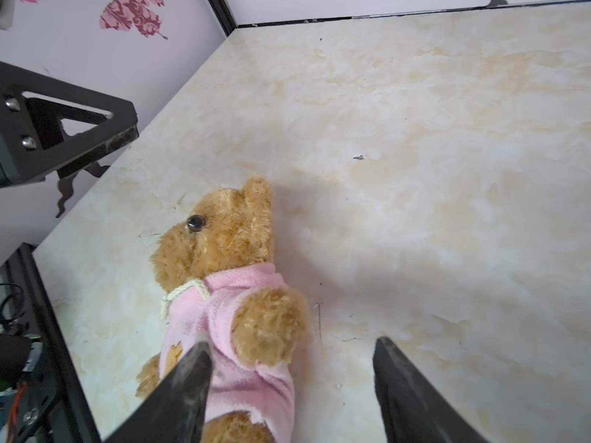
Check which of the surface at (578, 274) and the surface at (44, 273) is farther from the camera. The surface at (44, 273) is further away.
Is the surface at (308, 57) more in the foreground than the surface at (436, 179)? no
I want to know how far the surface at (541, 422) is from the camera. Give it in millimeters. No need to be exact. 173mm.
